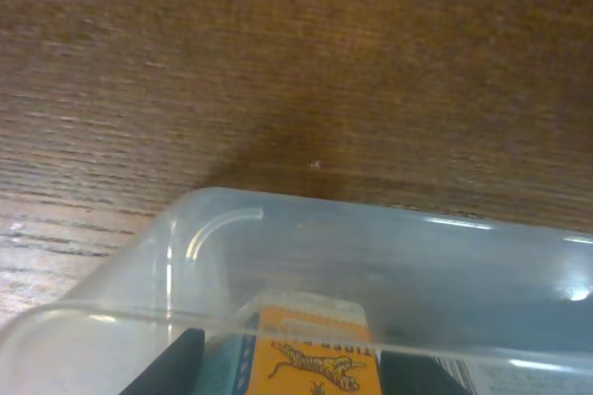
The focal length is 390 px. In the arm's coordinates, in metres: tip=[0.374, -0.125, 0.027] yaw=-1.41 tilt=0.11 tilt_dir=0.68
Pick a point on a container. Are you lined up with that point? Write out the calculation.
Container: at (536, 306)
Going straight down, the gripper lands at: (302, 277)
Gap right in the picture: about 0.079 m
Gap up in the picture: about -0.008 m
Picture right, in the arm's axes = (cos(yaw), sin(yaw)) = (cos(-1.41), sin(-1.41)) = (0.160, -0.987)
Picture up, in the arm's axes = (-sin(yaw), cos(yaw)) = (0.987, 0.160)
Move = gap right * picture right + gap up * picture up = 0.079 * (0.160, -0.987) + (-0.008) * (0.987, 0.160) = (0.005, -0.079) m
Target = tip + move = (0.374, -0.125) + (0.005, -0.079) = (0.379, -0.204) m
Length of the move = sqrt(0.005^2 + (-0.079)^2) = 0.079 m
Lined up (within 0.02 m)? 0.079 >= 0.02, so no
